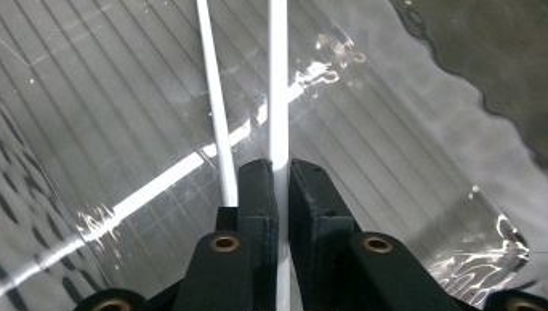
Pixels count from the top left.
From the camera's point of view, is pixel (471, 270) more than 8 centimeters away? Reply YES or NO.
YES.
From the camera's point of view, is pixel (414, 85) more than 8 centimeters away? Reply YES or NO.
YES.
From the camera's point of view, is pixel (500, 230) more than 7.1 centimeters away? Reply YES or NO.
YES.
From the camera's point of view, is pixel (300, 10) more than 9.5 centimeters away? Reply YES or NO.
YES.
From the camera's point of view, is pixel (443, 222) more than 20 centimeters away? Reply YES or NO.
NO.
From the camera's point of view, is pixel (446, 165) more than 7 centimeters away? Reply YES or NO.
YES.
